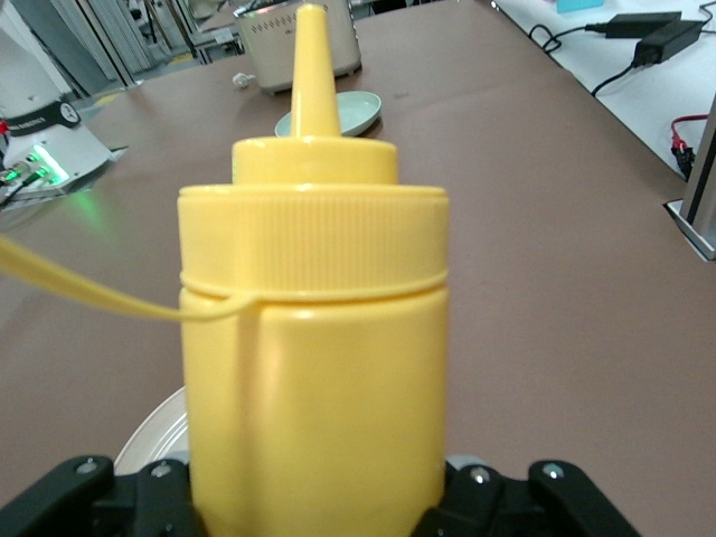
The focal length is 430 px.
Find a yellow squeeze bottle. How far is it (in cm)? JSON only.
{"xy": [317, 386], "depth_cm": 7.6}
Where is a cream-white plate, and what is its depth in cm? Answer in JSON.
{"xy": [359, 106], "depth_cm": 78.5}
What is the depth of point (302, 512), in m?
0.080
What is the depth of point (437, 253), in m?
0.084
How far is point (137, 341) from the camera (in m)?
0.483
